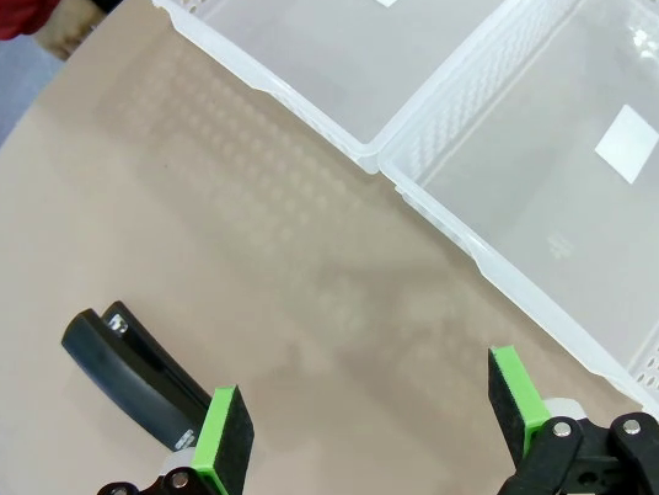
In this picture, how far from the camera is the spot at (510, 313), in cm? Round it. 25
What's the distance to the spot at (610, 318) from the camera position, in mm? 241
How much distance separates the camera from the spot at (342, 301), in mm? 269
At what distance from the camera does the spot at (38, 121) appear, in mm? 324
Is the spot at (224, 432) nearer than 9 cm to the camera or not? no
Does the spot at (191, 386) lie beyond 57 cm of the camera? no
